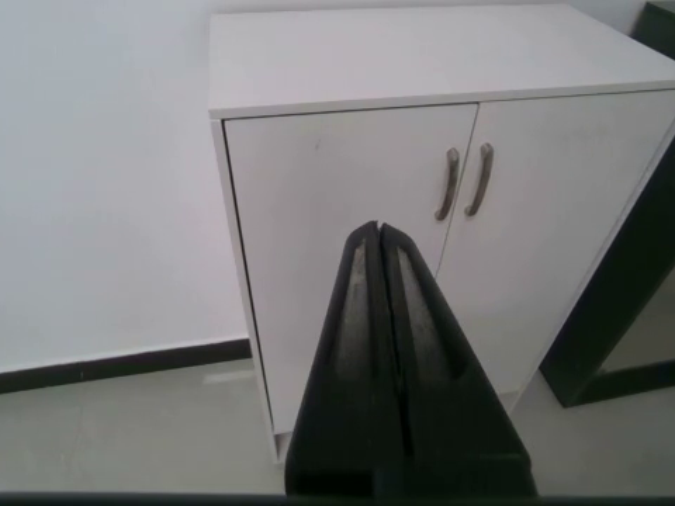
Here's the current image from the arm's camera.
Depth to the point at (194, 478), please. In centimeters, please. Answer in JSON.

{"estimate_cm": 101.5}

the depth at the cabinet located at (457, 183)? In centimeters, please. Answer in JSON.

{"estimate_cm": 58.7}

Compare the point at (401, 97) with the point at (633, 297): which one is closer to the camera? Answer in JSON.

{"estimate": "point at (401, 97)"}

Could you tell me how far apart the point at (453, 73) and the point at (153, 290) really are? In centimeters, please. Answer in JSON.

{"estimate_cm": 77.4}

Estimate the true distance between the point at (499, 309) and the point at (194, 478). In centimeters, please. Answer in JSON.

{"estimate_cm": 75.8}

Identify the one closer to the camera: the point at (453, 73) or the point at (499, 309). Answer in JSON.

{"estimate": "point at (453, 73)"}

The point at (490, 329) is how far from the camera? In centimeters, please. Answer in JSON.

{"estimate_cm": 86.7}

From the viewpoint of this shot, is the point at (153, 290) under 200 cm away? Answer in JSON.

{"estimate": true}

